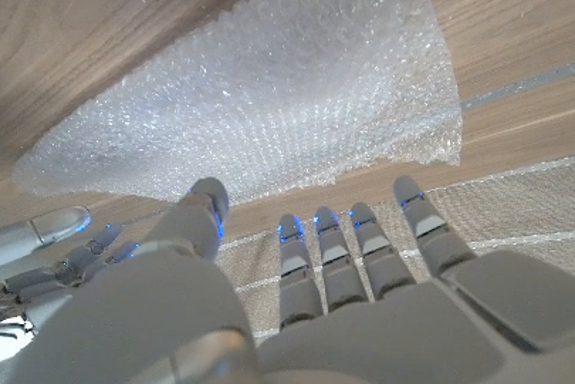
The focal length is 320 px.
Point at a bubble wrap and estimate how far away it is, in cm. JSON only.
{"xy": [281, 94], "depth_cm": 27.3}
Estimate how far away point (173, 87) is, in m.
0.249
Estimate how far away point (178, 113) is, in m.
0.283
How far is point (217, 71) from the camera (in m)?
0.239
